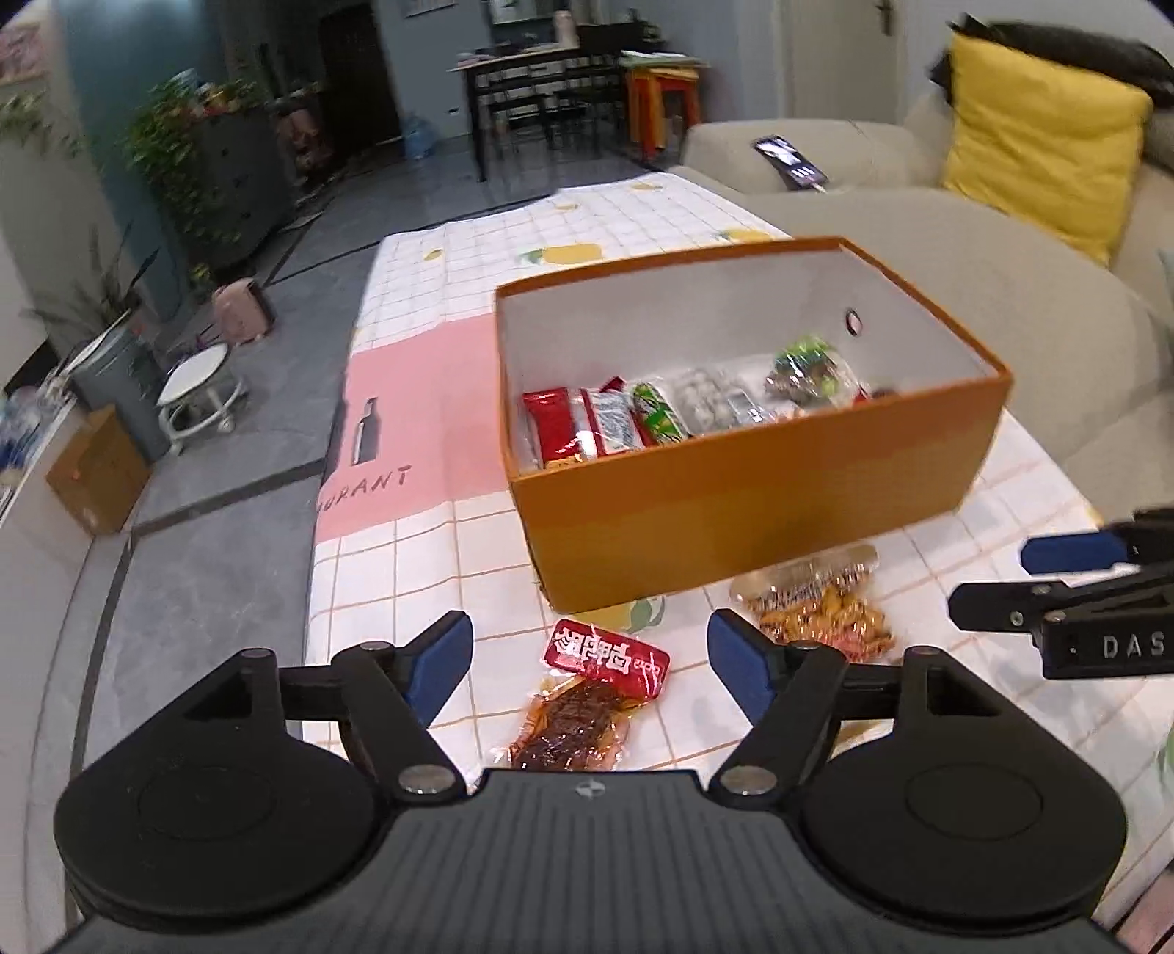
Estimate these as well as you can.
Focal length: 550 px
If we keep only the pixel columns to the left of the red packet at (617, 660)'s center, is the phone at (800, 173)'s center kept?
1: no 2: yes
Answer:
1
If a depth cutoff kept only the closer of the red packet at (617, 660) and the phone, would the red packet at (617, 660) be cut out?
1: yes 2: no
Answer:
2
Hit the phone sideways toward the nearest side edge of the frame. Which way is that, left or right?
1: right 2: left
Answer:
1
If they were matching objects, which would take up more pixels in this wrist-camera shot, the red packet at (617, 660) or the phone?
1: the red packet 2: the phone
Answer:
1
